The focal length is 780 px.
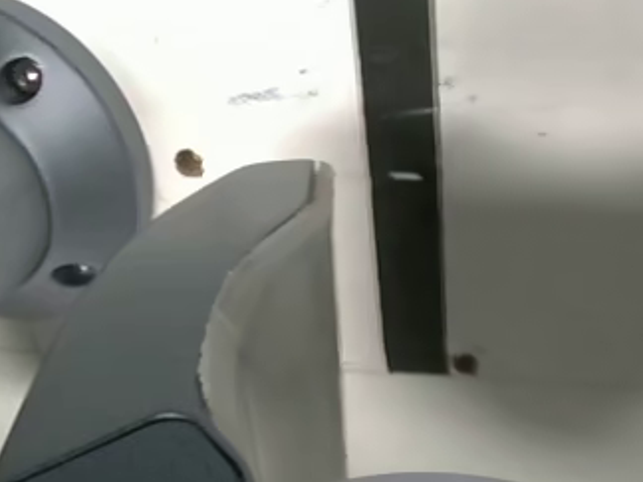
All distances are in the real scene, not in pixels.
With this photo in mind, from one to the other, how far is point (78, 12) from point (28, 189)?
50 millimetres

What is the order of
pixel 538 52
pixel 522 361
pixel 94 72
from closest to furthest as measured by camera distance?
pixel 538 52 < pixel 94 72 < pixel 522 361

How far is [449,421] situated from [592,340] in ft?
0.180

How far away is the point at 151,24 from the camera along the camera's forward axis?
207mm

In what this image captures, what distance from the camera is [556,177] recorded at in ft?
0.672

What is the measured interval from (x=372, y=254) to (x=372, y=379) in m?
0.047

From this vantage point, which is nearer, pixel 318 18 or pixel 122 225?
pixel 318 18

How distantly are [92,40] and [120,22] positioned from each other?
1.0 centimetres

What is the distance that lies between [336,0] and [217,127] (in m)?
0.050

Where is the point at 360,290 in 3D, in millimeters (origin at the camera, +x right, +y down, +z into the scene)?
(12, 15, 235)

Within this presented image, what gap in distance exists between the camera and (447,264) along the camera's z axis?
0.737 feet

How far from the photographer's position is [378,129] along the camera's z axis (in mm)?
208

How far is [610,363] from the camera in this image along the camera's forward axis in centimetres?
23.0

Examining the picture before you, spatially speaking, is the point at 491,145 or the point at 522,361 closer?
the point at 491,145

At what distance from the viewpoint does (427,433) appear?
0.257m

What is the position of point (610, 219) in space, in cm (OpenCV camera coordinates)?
(7.8, -0.6, 20.8)

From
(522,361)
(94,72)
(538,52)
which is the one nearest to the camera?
(538,52)

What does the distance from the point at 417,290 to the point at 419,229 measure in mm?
21

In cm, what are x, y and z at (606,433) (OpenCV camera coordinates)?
(9.0, 6.1, 24.3)

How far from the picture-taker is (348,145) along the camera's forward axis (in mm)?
212

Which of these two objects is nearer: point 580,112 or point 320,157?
point 580,112

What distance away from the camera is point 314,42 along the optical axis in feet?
0.658

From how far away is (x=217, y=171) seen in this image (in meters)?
0.225
